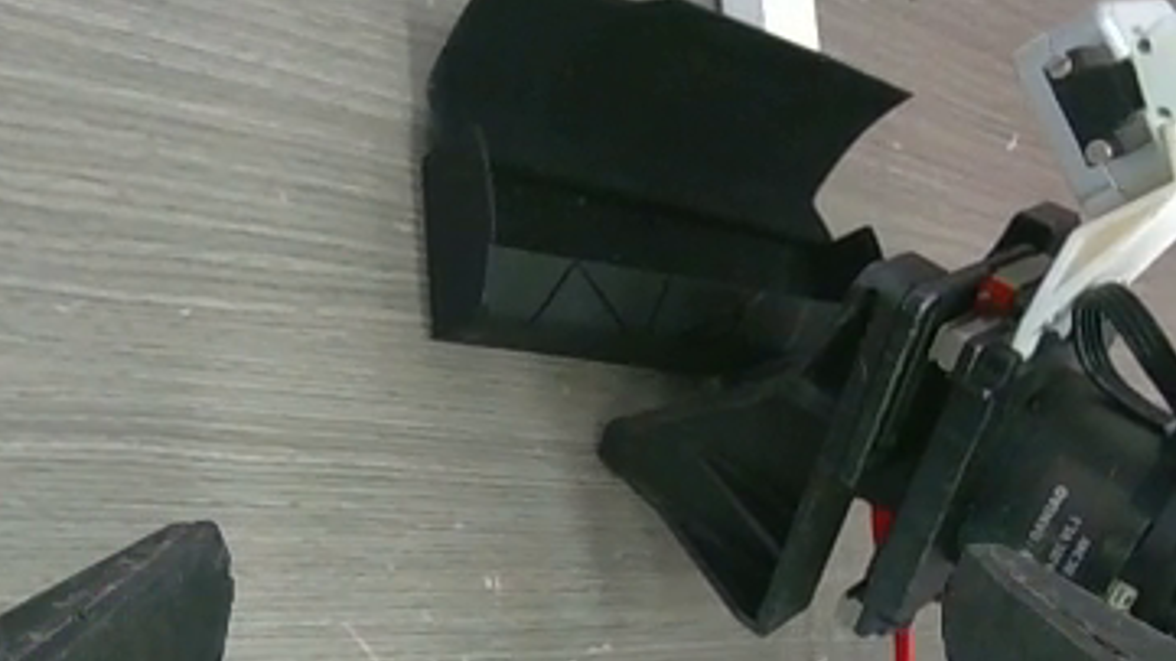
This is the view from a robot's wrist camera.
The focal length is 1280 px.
Point to an open black case. (604, 170)
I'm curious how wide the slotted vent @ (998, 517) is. not in frame
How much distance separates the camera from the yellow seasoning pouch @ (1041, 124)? not visible
